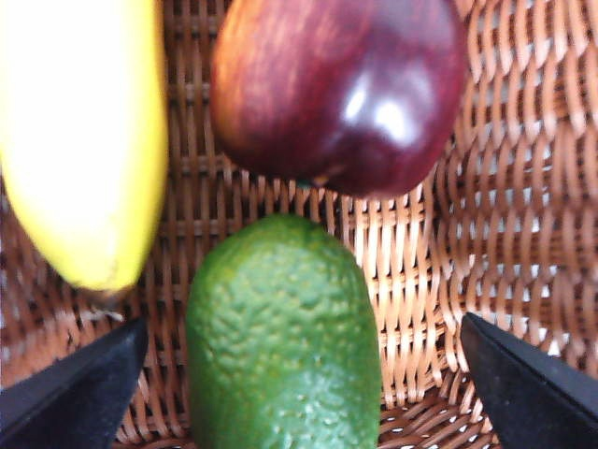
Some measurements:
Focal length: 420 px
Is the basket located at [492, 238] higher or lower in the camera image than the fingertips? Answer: In the camera image, the basket located at [492, 238] appears higher than the fingertips.
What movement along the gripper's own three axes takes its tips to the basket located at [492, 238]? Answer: 59 millimetres right, then 19 millimetres up, then 21 millimetres forward.
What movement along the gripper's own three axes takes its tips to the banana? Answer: 54 millimetres left, then 56 millimetres up, then 1 millimetre back.
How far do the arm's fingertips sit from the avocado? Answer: 24 millimetres.
